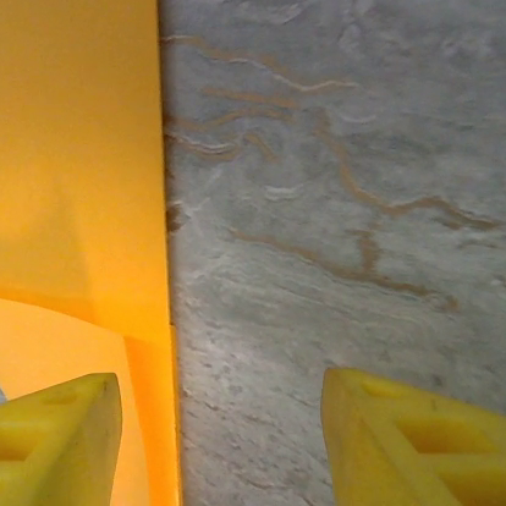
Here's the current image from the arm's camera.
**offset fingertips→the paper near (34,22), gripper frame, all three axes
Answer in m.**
0.050 m to the left, then 0.064 m up, then 0.068 m forward

